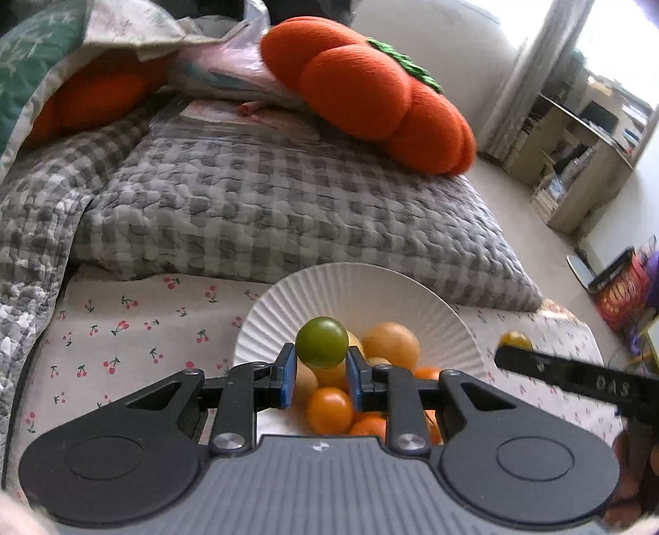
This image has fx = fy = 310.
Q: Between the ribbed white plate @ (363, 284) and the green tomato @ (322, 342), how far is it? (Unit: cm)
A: Just about 14.3 cm.
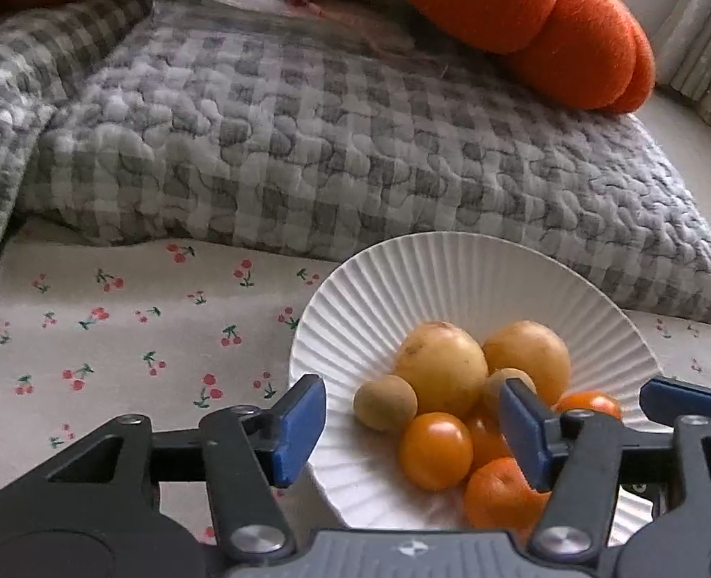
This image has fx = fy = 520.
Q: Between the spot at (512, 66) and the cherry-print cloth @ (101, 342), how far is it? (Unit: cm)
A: Just about 36.0 cm.
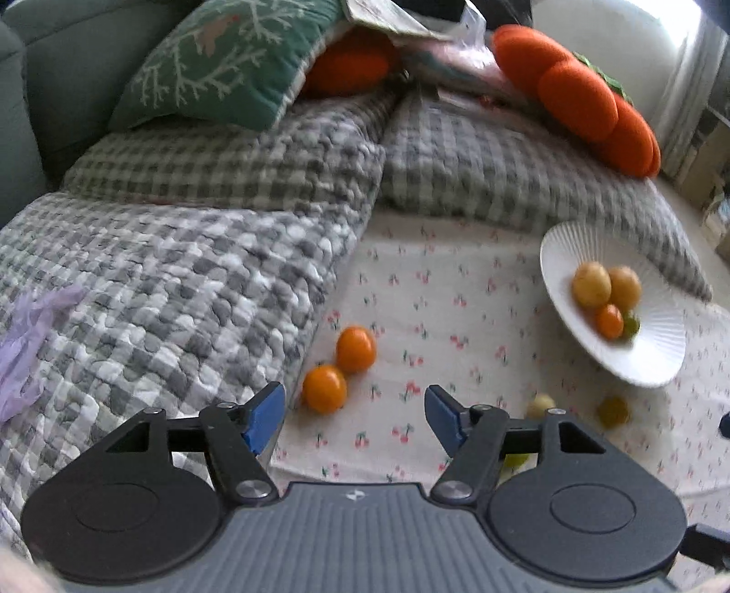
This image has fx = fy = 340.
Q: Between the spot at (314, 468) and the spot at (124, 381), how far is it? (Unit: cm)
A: Just about 14.5 cm.
